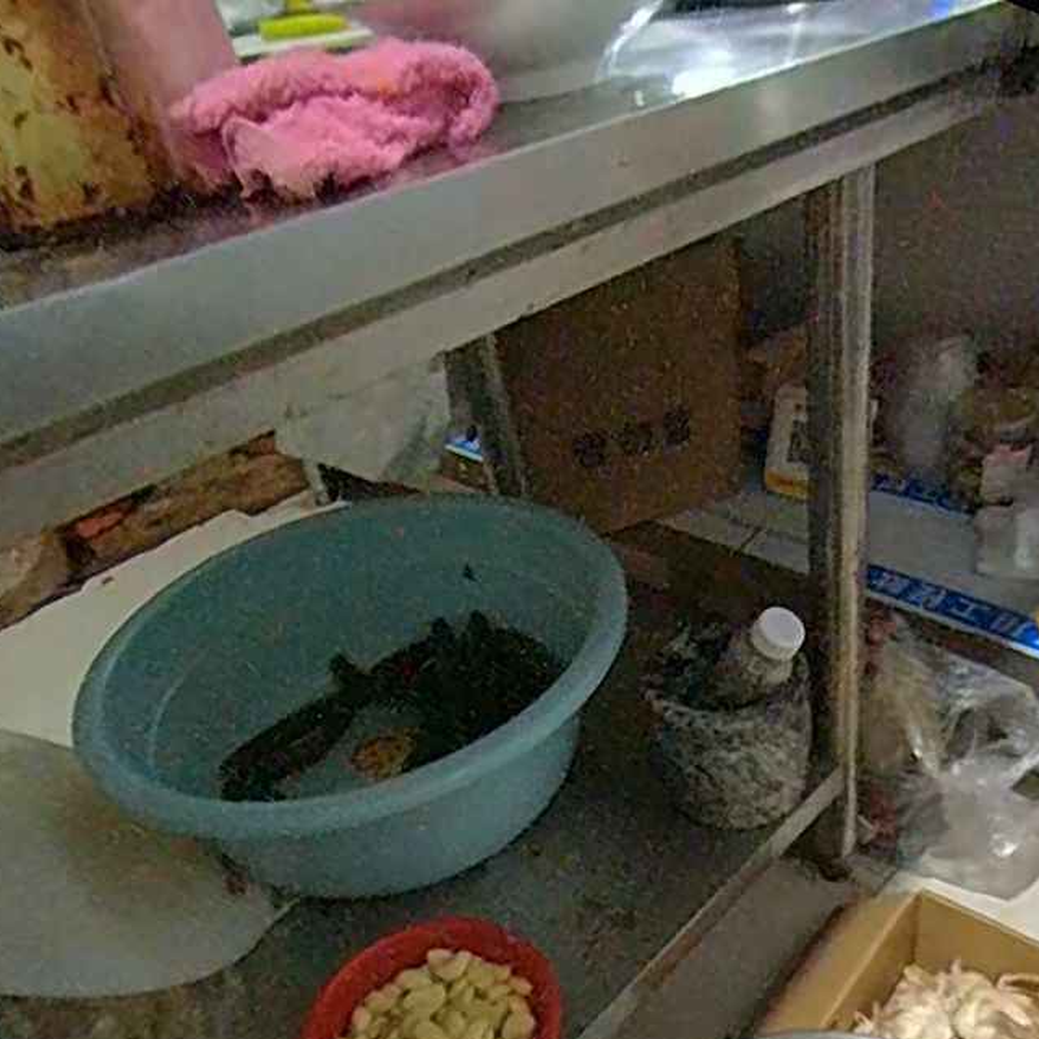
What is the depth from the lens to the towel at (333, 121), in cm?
34.9
